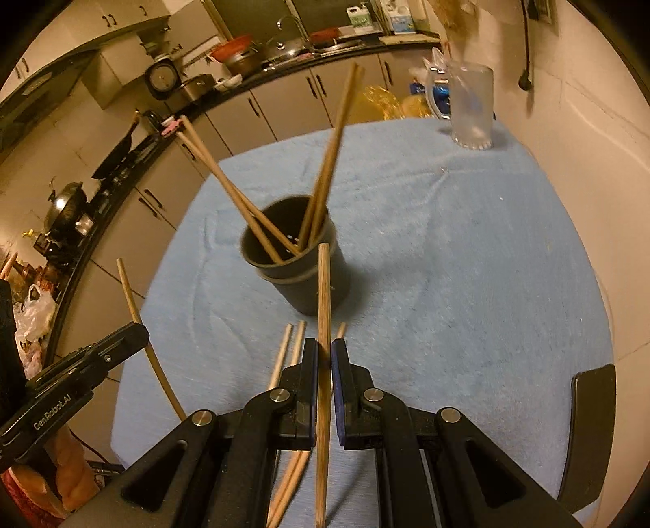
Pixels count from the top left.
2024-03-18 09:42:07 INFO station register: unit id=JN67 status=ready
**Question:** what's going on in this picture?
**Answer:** a black gripper is holding a wooden stick over a table with a blue cloth, with more sticks in and around a dark cup and a kitchen behind.

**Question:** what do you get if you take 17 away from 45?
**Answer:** 45 minus 17 is 28.

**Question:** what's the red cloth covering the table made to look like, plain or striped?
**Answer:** the cloth is blue, not red, and it's plain

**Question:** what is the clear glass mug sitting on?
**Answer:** the cloth-covered table

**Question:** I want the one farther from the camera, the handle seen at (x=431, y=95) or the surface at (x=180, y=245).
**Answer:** the surface at (x=180, y=245)

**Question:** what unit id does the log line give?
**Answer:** JN67

